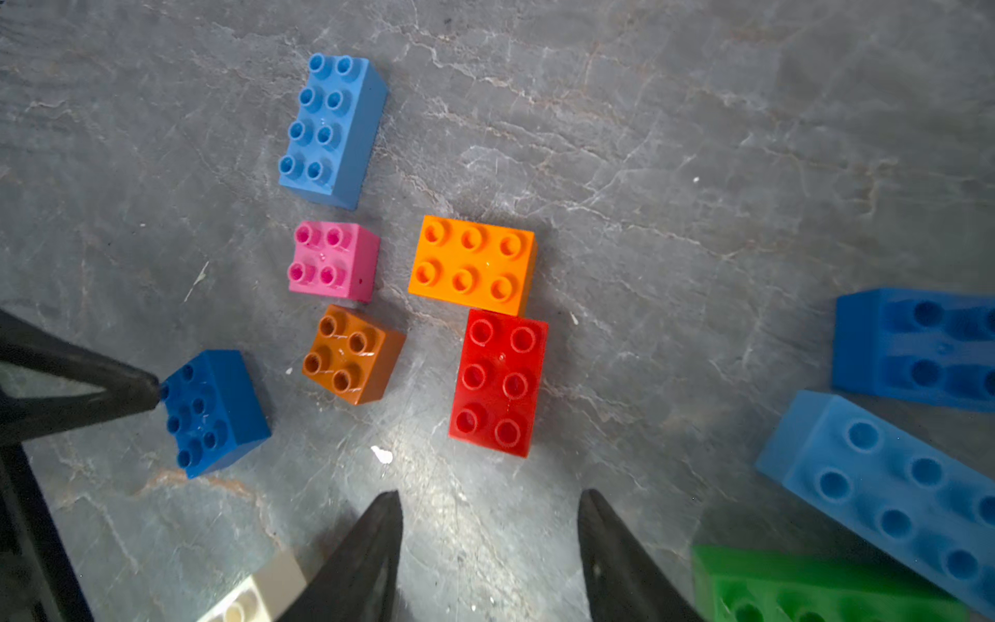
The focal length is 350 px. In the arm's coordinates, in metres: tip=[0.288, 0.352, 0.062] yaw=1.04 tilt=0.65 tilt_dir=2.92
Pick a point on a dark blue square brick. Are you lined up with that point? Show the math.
Dark blue square brick: pixel (215, 411)
Where the gripper would land, going straight down: (518, 459)
Error right in the image ≈ -0.140 m
Error up in the image ≈ 0.017 m
Image right, in the arm's axes = (cos(yaw), sin(yaw)) = (cos(1.04), sin(1.04)) = (0.506, 0.862)
Image up, in the arm's axes = (-sin(yaw), cos(yaw)) = (-0.862, 0.506)
Move = error right × image right + error up × image up = -0.140 × (0.506, 0.862) + 0.017 × (-0.862, 0.506) = (-0.085, -0.112) m
New position = tip + move = (0.288, 0.352) + (-0.085, -0.112) = (0.203, 0.240) m
Distance to move = √((-0.085)² + (-0.112)²) = 0.141 m
Lined up (within 0.02 m)? 0.141 ≥ 0.02, so no
